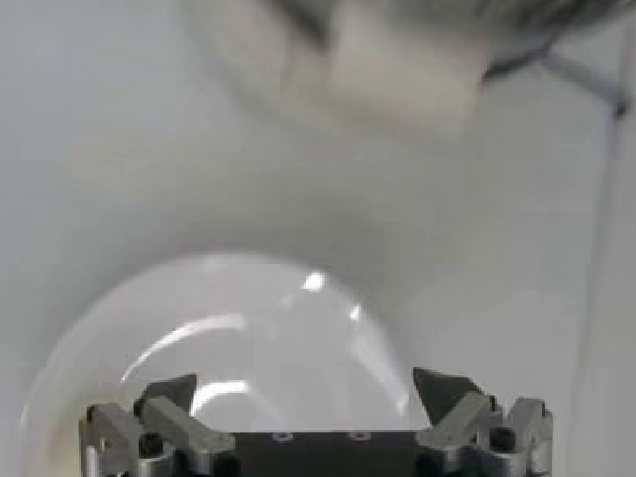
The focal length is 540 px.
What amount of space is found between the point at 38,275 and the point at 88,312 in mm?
51

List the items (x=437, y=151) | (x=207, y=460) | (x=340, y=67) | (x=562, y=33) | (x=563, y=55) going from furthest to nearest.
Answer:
(x=563, y=55) → (x=437, y=151) → (x=562, y=33) → (x=340, y=67) → (x=207, y=460)

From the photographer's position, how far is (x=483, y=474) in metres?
0.151

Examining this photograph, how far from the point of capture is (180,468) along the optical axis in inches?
5.82

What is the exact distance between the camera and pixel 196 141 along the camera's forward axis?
43.1 cm

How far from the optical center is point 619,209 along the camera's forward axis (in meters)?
0.566

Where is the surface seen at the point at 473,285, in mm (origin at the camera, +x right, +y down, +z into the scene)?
(145, 44, 509)

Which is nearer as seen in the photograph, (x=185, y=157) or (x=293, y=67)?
(x=293, y=67)

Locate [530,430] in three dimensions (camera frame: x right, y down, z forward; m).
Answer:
(0.064, 0.058, 0.162)

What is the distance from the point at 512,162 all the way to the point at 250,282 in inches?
11.20

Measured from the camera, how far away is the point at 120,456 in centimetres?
15.2

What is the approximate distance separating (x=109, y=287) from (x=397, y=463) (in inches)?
12.37

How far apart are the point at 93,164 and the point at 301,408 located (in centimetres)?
26.0

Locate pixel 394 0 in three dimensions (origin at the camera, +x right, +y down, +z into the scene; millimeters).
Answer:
(35, -110, 254)

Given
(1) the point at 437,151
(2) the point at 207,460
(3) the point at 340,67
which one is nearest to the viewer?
(2) the point at 207,460

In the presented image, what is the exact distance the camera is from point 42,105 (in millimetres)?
394

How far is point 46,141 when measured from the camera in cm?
39.3

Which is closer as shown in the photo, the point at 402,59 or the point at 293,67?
the point at 402,59

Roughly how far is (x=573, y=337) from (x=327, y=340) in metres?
0.266

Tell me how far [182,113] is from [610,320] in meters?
0.468

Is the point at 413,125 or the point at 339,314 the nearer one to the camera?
the point at 413,125

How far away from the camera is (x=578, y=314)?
54.7 centimetres

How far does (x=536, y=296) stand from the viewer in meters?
0.532
